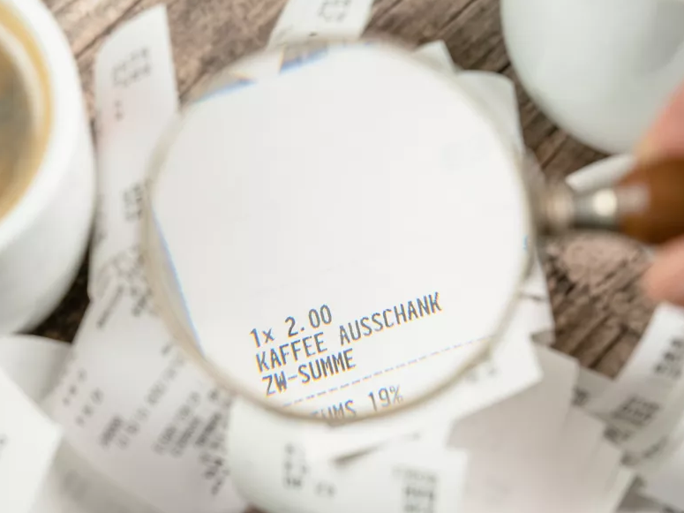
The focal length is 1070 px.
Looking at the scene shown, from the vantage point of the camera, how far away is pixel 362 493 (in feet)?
1.24

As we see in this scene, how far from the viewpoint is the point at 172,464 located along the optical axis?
412 millimetres

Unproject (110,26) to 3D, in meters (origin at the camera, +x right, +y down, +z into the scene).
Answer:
(-0.10, -0.09, 0.44)

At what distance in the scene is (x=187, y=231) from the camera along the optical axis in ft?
1.30

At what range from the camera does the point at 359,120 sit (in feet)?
1.31

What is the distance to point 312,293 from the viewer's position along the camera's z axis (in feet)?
1.27

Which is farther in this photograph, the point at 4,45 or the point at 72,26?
the point at 72,26

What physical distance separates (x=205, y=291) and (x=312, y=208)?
0.16 ft

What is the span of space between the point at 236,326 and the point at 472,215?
0.09 metres

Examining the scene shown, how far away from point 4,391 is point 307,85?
16 cm

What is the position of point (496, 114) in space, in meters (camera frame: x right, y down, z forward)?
(0.06, -0.05, 0.41)

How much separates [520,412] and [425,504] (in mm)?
65

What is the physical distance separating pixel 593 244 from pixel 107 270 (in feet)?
0.62

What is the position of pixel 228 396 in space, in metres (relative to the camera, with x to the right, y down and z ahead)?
(-0.04, 0.05, 0.40)

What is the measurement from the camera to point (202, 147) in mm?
407

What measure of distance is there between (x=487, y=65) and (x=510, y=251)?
0.11 meters

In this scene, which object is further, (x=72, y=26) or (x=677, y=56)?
(x=72, y=26)

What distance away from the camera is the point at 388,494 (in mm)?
371

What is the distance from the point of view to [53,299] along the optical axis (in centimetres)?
40

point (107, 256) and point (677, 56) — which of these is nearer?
point (677, 56)

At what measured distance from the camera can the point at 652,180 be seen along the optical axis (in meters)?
0.25
